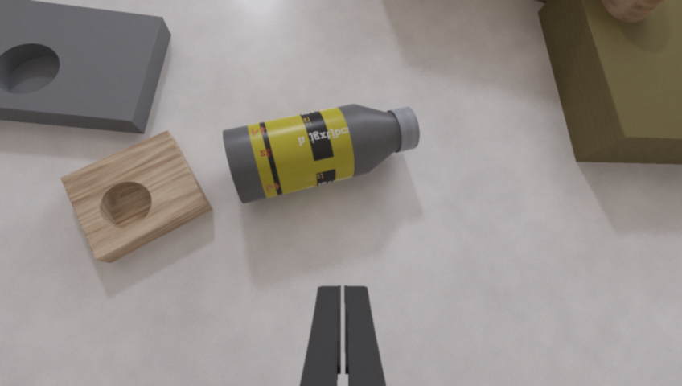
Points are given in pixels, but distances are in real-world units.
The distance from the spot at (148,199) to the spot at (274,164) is 9.7 cm.
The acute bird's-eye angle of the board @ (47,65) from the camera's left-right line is 3°.
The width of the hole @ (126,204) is 3.0 cm.
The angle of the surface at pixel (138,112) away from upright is 2°.
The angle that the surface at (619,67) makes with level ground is 0°.
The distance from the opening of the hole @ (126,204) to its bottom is 1.4 cm.
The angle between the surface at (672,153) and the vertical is 0°.
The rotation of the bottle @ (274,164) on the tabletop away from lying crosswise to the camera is 17°.
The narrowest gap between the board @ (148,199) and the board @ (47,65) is 1.5 cm.
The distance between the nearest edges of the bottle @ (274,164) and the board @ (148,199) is 2.2 cm.
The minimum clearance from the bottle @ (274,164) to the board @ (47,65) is 6.4 cm.
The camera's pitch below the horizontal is 71°.
